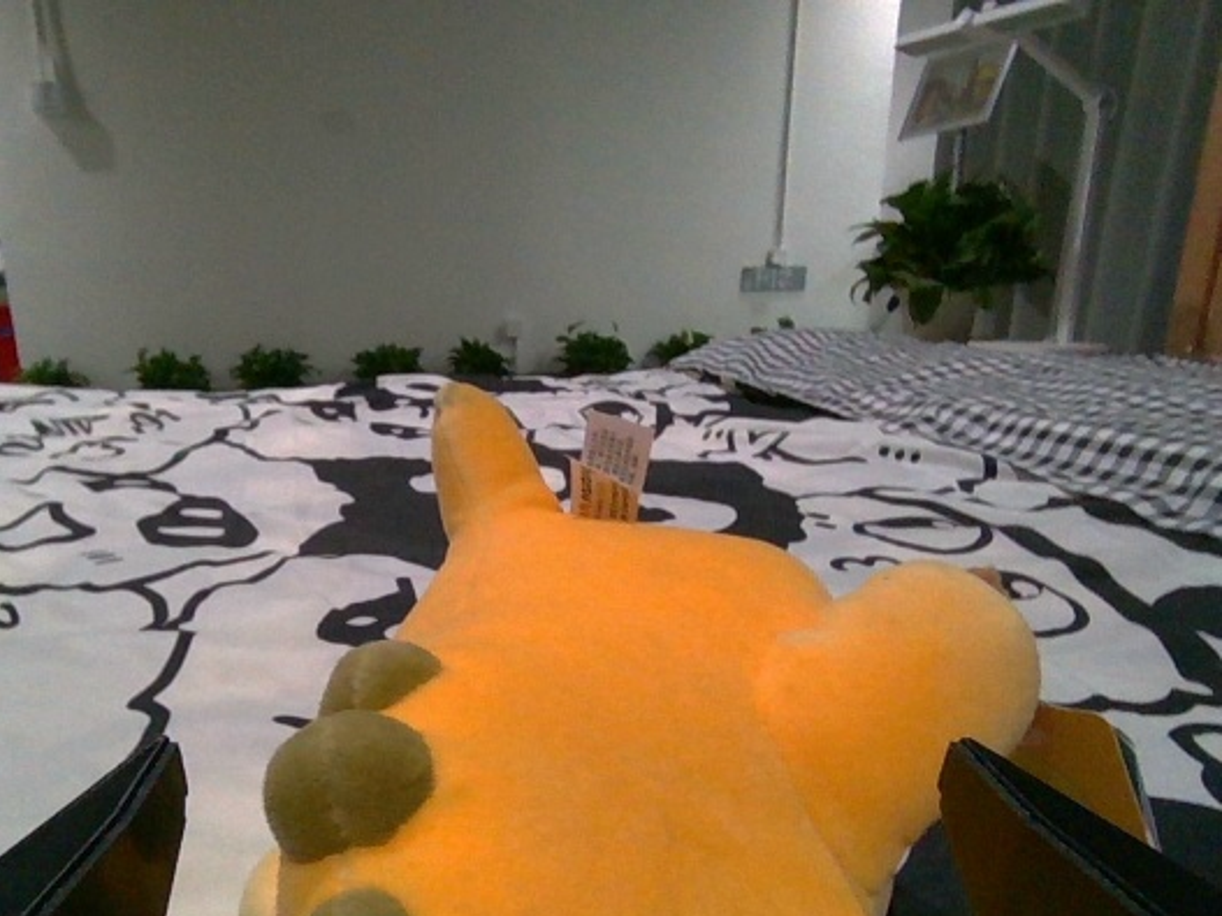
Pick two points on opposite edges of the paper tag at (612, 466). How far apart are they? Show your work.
True size ≈ 2.1 cm
Edge pixels: (578, 461), (645, 472)
Apparent size = √((645 − 578)² + (472 − 461)²) = 68 px
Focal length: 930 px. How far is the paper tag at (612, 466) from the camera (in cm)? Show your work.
Depth = focal length × true size / apparent size = 930 × 2.1 / 68 = 28.7 cm
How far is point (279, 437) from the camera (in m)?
0.943
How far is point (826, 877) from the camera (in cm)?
14.4
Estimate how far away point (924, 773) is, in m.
0.167
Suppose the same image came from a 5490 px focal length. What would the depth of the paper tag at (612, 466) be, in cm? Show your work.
Depth = focal length × true size / apparent size = 5490 × 2.1 / 68 = 169.5 cm
